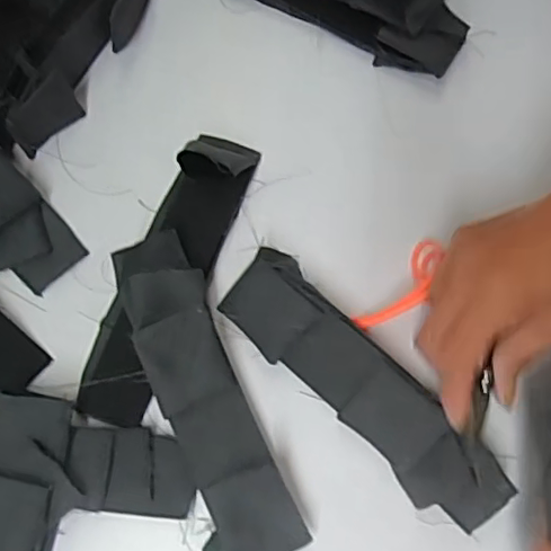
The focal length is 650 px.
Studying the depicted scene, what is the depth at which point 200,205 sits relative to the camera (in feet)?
1.343

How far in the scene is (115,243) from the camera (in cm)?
43.2

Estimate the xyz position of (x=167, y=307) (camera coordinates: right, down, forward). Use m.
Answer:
(-0.063, 0.018, 0.382)

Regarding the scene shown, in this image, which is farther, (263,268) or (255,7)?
(255,7)

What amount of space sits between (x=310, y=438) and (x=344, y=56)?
0.266m

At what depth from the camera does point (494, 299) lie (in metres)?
0.302

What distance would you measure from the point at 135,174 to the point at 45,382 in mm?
149

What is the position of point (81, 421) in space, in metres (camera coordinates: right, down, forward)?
(-0.117, 0.088, 0.396)

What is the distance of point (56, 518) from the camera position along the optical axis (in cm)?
37.1

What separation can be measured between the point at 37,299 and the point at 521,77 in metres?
0.367

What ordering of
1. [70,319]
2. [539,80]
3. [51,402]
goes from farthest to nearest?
[539,80] > [70,319] > [51,402]

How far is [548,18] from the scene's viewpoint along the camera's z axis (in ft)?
1.541

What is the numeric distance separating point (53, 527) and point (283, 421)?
143 mm

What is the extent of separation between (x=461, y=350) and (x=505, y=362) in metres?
0.025

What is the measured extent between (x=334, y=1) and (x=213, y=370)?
0.884ft

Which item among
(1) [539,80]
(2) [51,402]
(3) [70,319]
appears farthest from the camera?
(1) [539,80]

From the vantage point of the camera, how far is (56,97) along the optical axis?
0.421 meters

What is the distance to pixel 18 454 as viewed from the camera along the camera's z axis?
1.210 ft

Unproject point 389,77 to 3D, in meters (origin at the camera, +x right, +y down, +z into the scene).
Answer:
(0.081, -0.141, 0.464)

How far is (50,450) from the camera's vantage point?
372mm

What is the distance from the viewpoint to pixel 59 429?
0.375 m

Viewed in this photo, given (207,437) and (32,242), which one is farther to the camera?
(32,242)
